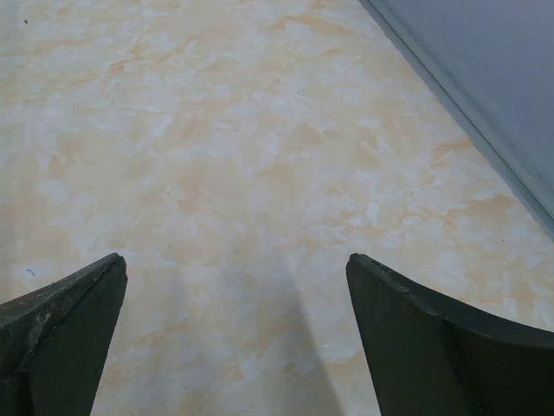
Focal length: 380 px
Input: How far into the scene is pixel (x=550, y=204), counting from the camera? Roughly is fine. Use a full sentence.
Output: The range from the camera to pixel (x=550, y=204) is 28 cm.
Input: How far into the scene is pixel (x=387, y=126), counting from the camera? Roughly is fine. Use a full sentence.
Output: The range from the camera to pixel (x=387, y=126) is 29 cm.
Input: How far into the scene is pixel (x=145, y=43), counting from the camera? Roughly is fine. Use a full sentence.
Output: The range from the camera to pixel (x=145, y=43) is 32 cm.
Input: How far into the scene is pixel (x=504, y=312), counting from the camera? Roughly is fine. Use a full sentence.
Output: The range from the camera to pixel (x=504, y=312) is 22 cm.
Input: How far into the scene is pixel (x=351, y=371), counting from the camera? Roughly is fine. Use a full sentence.
Output: The range from the camera to pixel (x=351, y=371) is 19 cm.
Input: How far into the scene is pixel (x=346, y=49), counting from the camera? Roughly is fine. Use a full sentence.
Output: The range from the camera to pixel (x=346, y=49) is 33 cm.
Input: Q: distance between pixel (x=351, y=371) and pixel (x=145, y=43)? Roughly is fine. Use a full sentence.
Output: Pixel (x=351, y=371) and pixel (x=145, y=43) sit about 30 cm from each other.
